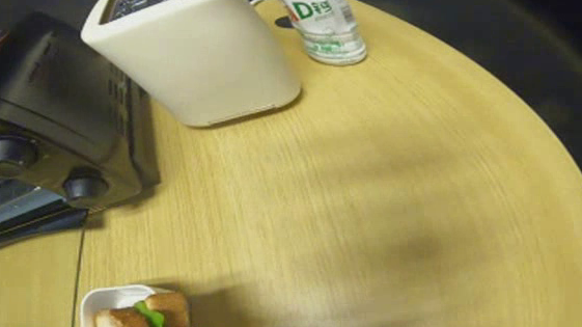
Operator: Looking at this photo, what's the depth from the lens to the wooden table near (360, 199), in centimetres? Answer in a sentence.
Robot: The wooden table near (360, 199) is at a depth of 25.0 centimetres.
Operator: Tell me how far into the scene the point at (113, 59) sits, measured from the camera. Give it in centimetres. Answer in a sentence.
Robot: Measured from the camera, the point at (113, 59) is 21.9 centimetres away.
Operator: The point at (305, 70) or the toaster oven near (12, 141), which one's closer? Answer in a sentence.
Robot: For the toaster oven near (12, 141) versus the point at (305, 70), closer to the camera is the toaster oven near (12, 141).
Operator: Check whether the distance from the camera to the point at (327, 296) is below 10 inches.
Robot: yes
